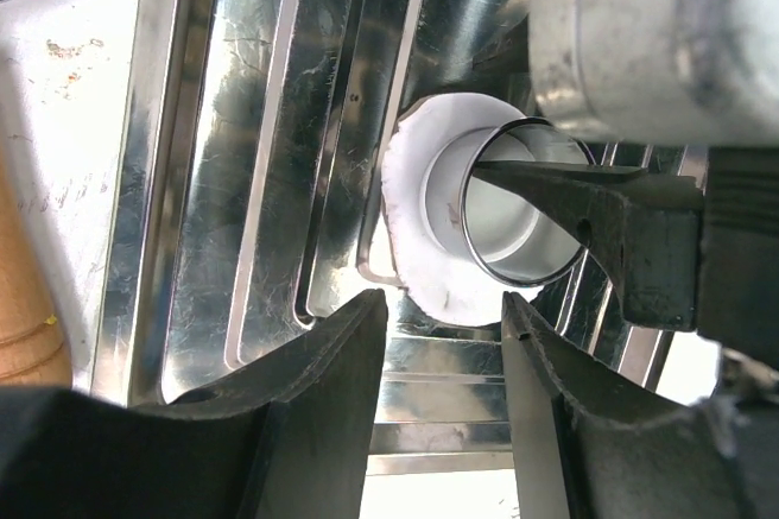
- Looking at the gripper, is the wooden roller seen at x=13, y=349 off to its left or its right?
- Left.
